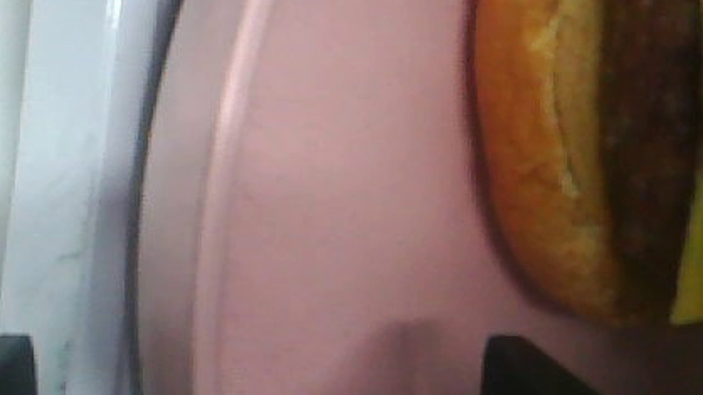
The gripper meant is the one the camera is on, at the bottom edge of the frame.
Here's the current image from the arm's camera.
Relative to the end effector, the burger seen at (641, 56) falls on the right.
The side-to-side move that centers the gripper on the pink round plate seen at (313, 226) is 0.8 centimeters right.
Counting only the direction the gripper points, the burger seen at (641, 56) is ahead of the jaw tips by 2.7 centimeters.
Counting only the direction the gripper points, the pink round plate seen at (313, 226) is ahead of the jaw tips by 2.3 centimeters.
